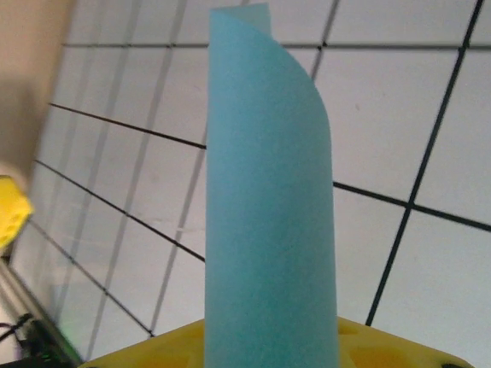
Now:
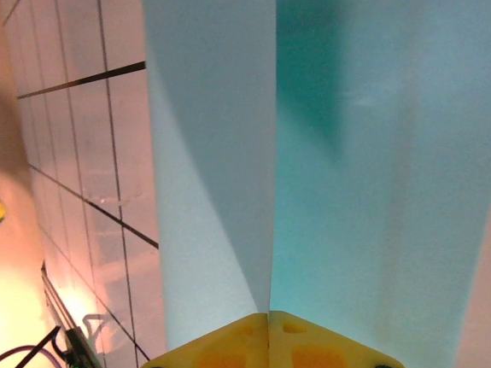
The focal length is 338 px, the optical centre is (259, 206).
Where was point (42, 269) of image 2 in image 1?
[2, 257]
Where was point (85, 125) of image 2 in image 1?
[160, 166]
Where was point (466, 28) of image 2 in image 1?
[423, 224]
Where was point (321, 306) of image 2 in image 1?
[338, 315]
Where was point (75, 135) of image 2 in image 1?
[141, 167]
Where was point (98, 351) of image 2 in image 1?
[81, 342]
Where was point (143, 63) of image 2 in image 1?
hidden
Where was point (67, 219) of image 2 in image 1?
[87, 223]
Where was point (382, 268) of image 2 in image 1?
[374, 300]
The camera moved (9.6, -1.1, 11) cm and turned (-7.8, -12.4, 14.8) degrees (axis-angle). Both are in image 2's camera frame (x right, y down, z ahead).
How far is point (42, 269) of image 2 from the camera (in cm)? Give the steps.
Match in image 1: (2, 257)
Lens distortion: small
Without the rotation = (2, 257) rotated by (7.8, 12.4, -14.8) degrees = (118, 254)
Shift in x = 118 - 42 = 76 px
Pixels from centre = 118 - 259 = -141 px
Depth = (focal length * move right - pixels from centre * move ahead) / shift = (338 * 9.6 - (-141) * 11) / 76 = (3244.8 - (-1551)) / 76 = 4795.8 / 76 = 63.1 cm
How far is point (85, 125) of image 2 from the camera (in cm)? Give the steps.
Match in image 1: (160, 166)
Lens distortion: small
Without the rotation = (160, 166) rotated by (7.8, 12.4, -14.8) degrees = (221, 138)
Shift in x = 221 - 85 = 136 px
Pixels from centre = 221 - 259 = -38 px
Depth = (focal length * move right - pixels from centre * move ahead) / shift = (338 * 9.6 - (-38) * 11) / 136 = (3244.8 - (-418)) / 136 = 3662.8 / 136 = 26.9 cm
